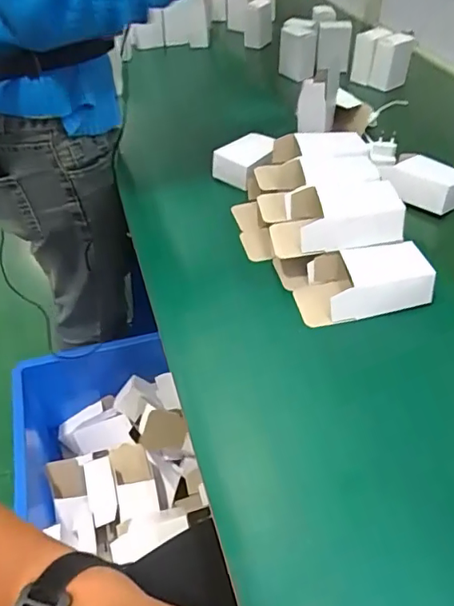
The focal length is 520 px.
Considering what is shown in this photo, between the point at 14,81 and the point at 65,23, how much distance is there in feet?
0.494

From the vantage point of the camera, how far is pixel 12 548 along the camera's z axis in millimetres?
329

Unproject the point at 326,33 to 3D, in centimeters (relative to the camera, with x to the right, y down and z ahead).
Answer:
(21.5, -58.4, 114.1)

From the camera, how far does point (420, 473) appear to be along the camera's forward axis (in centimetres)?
62.4

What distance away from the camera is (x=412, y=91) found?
1.076m

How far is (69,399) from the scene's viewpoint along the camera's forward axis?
1185 mm

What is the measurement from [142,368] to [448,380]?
28.59 inches

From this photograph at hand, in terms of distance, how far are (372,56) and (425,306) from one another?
0.709 metres

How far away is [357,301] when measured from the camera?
22.38 inches

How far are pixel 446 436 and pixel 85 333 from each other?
0.738 metres

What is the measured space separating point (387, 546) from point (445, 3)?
1139 millimetres

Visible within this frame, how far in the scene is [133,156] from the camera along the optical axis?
1.423 meters

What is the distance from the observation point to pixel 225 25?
4.891 feet

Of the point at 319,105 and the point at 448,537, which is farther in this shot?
the point at 319,105

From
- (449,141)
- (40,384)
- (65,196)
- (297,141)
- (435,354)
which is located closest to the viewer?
(435,354)

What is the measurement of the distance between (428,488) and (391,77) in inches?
32.46

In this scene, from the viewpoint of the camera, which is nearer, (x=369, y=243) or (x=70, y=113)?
(x=369, y=243)

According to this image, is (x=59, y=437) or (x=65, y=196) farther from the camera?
(x=59, y=437)

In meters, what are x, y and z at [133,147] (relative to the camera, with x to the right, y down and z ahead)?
(-0.252, -0.416, 1.406)

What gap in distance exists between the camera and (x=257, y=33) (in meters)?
1.394

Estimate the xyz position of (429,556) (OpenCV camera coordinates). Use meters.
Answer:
(0.239, 0.298, 0.608)

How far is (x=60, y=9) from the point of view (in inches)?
22.42

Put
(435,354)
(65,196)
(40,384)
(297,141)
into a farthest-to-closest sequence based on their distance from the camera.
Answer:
(40,384), (65,196), (297,141), (435,354)
